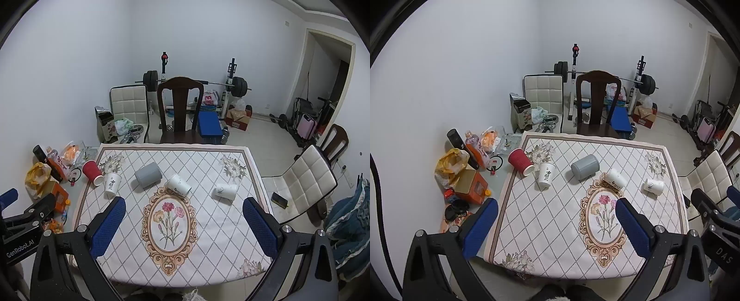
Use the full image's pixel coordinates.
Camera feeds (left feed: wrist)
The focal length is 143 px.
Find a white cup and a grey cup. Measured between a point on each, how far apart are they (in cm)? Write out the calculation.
White cup: at (179, 185), depth ≈ 58.0 cm
Grey cup: at (148, 177), depth ≈ 58.9 cm
Gap in the image plane ≈ 13.6 cm
Depth gap = 58.9 − 58.0 = 0.9 cm
Straight-line distance = √(gap in the image plane² + depth gap²) = √(13.6² + 0.9²) = 13.6 cm
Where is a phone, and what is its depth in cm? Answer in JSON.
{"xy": [279, 200], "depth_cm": 91.0}
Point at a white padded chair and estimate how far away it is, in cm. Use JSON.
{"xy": [305, 183], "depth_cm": 80.2}
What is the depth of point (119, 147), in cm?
79.4
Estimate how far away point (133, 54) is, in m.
1.68
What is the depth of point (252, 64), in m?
1.84
